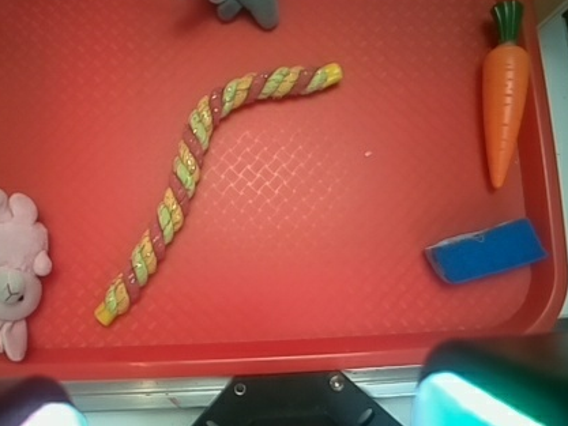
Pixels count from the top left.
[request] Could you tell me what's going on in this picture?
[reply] A red tray holds a striped twisted stick, an orange toy carrot, a blue block and a pink plush animal. Part of something grey shows at the top edge, and dark gripper parts are visible along the bottom.
[request] Which lies at a shorter distance from the camera: the pink plush bunny @ (7, 272) or the toy carrot @ (504, 105)?
[reply] The pink plush bunny is nearer.
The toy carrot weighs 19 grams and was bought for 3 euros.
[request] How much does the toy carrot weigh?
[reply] The toy carrot weighs 19 grams.
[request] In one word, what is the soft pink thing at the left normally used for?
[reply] Play
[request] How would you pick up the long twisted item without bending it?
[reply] Grip gently near its middle.
